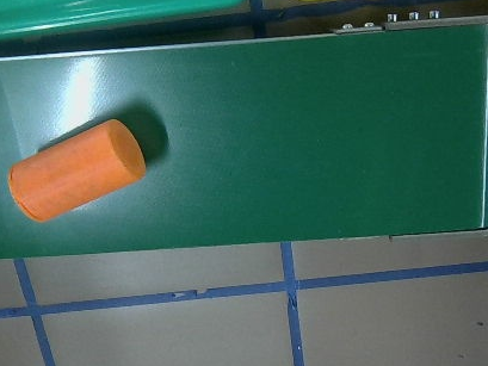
check: width of the orange cylinder < 9.6 centimetres?
Yes
Please estimate the real-world length of the orange cylinder, taking its longest visible dimension. Use a full sentence.
At full length, the orange cylinder measures close to 9.3 centimetres.
Estimate the distance from the camera to the orange cylinder. Tell me briefly.
The scene depth at the orange cylinder is 37.8 centimetres.
